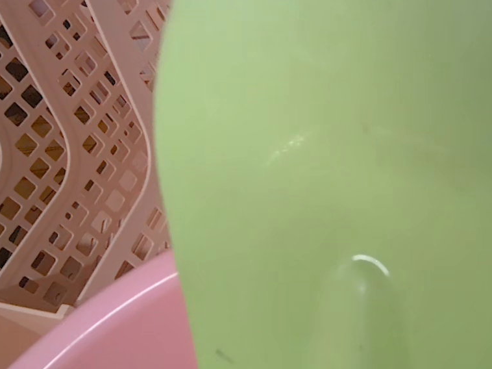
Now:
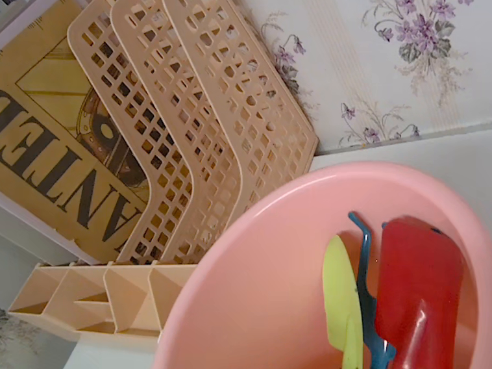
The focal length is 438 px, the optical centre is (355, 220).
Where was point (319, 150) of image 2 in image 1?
hidden
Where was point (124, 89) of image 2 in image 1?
out of view
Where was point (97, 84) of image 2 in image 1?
out of view
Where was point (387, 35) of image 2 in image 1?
out of view
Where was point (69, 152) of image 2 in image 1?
out of view
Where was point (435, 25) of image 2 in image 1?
out of view
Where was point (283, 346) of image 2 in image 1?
out of view
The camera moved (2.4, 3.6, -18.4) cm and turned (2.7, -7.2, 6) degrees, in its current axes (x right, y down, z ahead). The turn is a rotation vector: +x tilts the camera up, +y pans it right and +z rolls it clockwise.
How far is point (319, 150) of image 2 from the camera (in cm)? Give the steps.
In image 1: hidden, so can't triangulate
Depth by eye ≈ 67.0 cm
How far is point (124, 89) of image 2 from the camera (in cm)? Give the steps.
In image 1: out of view, so can't triangulate
Depth by eye ≈ 55.7 cm
